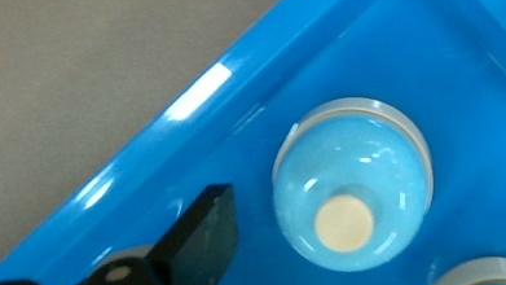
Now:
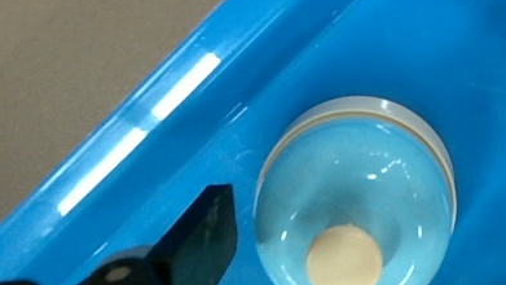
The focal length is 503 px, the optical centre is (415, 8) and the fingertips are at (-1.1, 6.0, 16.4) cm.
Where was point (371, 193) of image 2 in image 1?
[365, 172]
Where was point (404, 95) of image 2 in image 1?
[392, 97]
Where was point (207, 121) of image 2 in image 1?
[230, 120]
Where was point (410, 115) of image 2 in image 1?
[397, 113]
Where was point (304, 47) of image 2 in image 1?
[312, 60]
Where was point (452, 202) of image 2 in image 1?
[428, 182]
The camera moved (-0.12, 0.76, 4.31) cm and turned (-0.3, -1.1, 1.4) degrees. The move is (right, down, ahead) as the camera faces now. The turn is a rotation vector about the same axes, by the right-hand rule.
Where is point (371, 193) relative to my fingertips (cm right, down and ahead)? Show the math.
Match in image 1: (365, 172)
Lens distortion: small
Without the rotation = (365, 172) rotated by (0.3, 1.1, -1.4) degrees = (379, 170)
Shift in y = 170 - 193 = -23 px
Pixels from centre = 170 - 8 = 162 px
Depth = (focal length * move down - pixels from centre * move ahead) / shift = (503 * 0.76 - 162 * 4.31) / (-23) = (382.28 - 698.22) / (-23) = -315.94 / (-23) = 13.7 cm
Right of the camera = (x - centre x) * depth / focal length = (371 - 415) * 13.7 / 503 = -1.2 cm
Down from the camera = (y - centre y) * depth / focal length = (193 - 8) * 13.7 / 503 = 5.0 cm
From the fingertips = (right, down, depth) - fingertips = (-1.2, 5.0, 13.7) - (-1.1, 6.0, 16.4) = (-0.1, -1.0, -2.7) cm
Between the fingers? maybe
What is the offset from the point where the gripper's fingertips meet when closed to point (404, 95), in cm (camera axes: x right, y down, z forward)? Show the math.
Match in image 1: (392, 97)
Lens distortion: small
Without the rotation = (392, 97) rotated by (0.3, 1.1, -1.4) degrees = (404, 95)
Shift in x = 404 - 404 = 0 px, too small to triangulate
Depth by eye: about 16.8 cm
Right of the camera = (x - centre x) * depth / focal length = (404 - 415) * 16.8 / 503 = -0.4 cm
Down from the camera = (y - centre y) * depth / focal length = (95 - 8) * 16.8 / 503 = 2.9 cm
From the fingertips = (right, down, depth) - fingertips = (-0.4, 2.9, 16.8) - (-1.1, 6.0, 16.4) = (0.7, -3.1, 0.4) cm
Between the fingers? no
